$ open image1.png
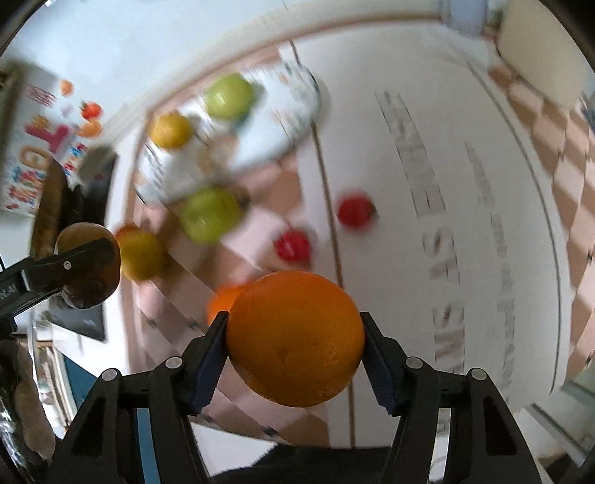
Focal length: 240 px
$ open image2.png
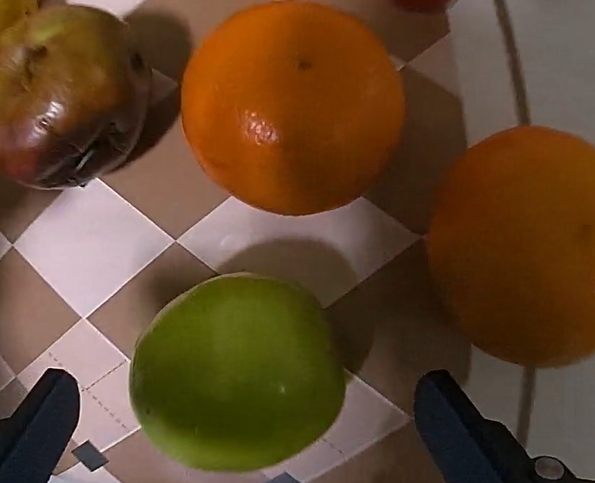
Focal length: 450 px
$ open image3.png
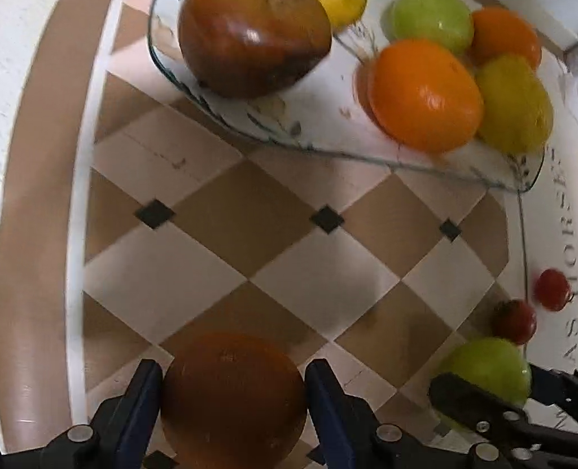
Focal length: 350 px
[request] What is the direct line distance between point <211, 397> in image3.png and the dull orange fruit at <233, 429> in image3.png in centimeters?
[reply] 1.3
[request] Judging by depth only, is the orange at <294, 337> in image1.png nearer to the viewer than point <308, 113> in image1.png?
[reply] Yes.
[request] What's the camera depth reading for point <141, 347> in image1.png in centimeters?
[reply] 26.5
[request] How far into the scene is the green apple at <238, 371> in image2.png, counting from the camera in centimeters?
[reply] 9.9
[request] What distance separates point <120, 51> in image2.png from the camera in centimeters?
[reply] 11.8
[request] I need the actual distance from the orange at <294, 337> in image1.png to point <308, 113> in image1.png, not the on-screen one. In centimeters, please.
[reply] 20.5
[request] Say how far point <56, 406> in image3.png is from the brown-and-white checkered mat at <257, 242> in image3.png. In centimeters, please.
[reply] 12.5
